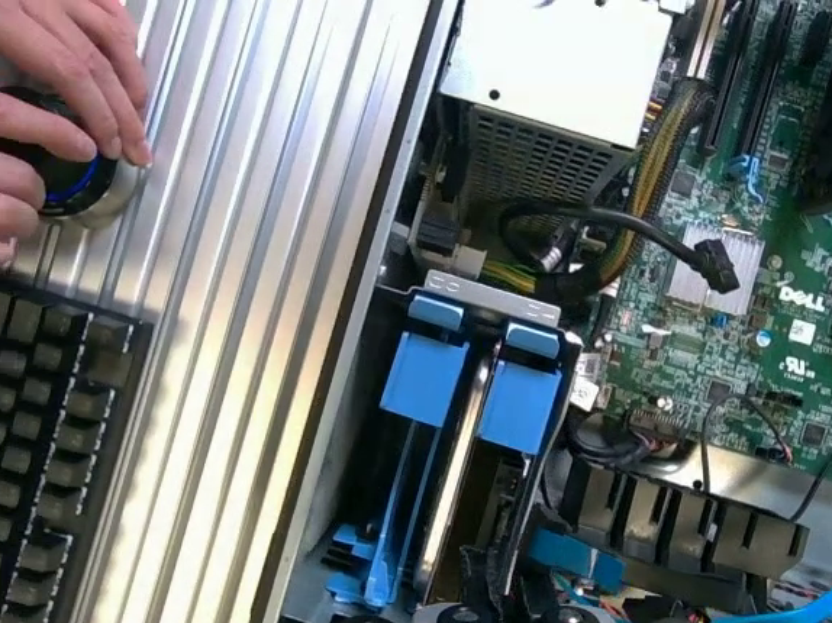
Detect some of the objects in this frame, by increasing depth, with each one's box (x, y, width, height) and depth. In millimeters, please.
- black power connector cable: [497, 200, 242, 104]; 245 mm
- silver heatsink: [667, 223, 98, 93]; 307 mm
- blue cable: [726, 155, 39, 49]; 308 mm

